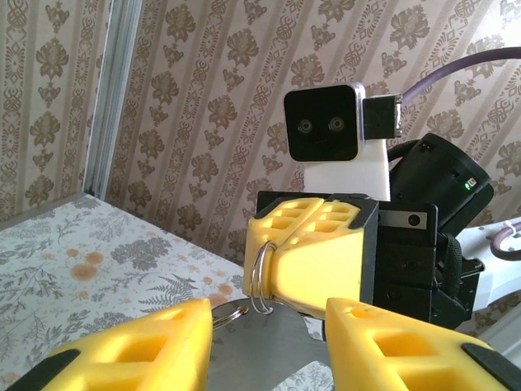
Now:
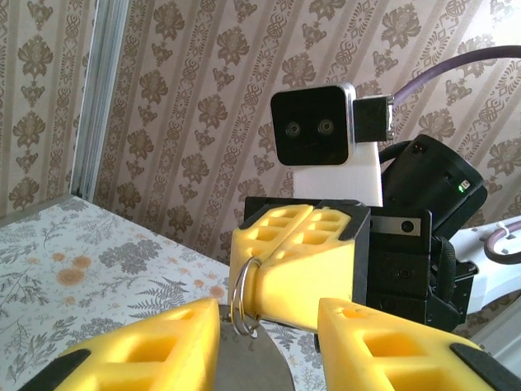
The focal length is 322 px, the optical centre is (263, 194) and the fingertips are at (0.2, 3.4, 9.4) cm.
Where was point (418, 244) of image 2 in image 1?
[424, 237]
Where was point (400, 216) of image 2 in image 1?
[407, 210]
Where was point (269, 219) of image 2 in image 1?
[282, 210]
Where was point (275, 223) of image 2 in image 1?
[288, 213]
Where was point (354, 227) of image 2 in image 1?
[363, 217]
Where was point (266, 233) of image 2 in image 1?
[280, 222]
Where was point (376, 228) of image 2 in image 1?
[383, 221]
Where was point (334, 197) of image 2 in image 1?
[343, 191]
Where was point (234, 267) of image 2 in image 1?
[251, 252]
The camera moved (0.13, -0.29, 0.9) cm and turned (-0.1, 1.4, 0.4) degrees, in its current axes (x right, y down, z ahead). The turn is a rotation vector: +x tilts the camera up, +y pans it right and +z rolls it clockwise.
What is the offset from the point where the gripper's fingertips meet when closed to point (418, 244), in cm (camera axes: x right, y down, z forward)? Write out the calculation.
Match in image 1: (424, 237)
Lens distortion: small
Without the rotation = (424, 237) rotated by (0.1, -1.4, -0.4) degrees = (415, 235)
Shift in y = 235 - 244 = -9 px, too small to triangulate
Depth by eye ≈ 16.0 cm
Right of the camera = (x - centre x) · depth / focal length = (418 - 263) · 16.0 / 322 = 7.7 cm
Down from the camera = (y - centre y) · depth / focal length = (244 - 194) · 16.0 / 322 = 2.5 cm
From the fingertips = (right, down, depth) - fingertips = (7.7, 2.5, 16.0) - (0.2, 3.4, 9.4) = (7.5, -0.9, 6.6) cm
Between the fingers? no
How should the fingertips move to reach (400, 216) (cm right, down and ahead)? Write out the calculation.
Match in image 1: (407, 210)
Lens distortion: small
Without the rotation = (407, 210) rotated by (0.1, -1.4, -0.4) degrees = (398, 208)
Shift in y = 208 - 216 = -8 px, too small to triangulate
Depth by eye ≈ 16.6 cm
Right of the camera = (x - centre x) · depth / focal length = (400 - 263) · 16.6 / 322 = 7.1 cm
Down from the camera = (y - centre y) · depth / focal length = (216 - 194) · 16.6 / 322 = 1.1 cm
From the fingertips = (right, down, depth) - fingertips = (7.1, 1.1, 16.6) - (0.2, 3.4, 9.4) = (6.9, -2.3, 7.2) cm
Between the fingers? no
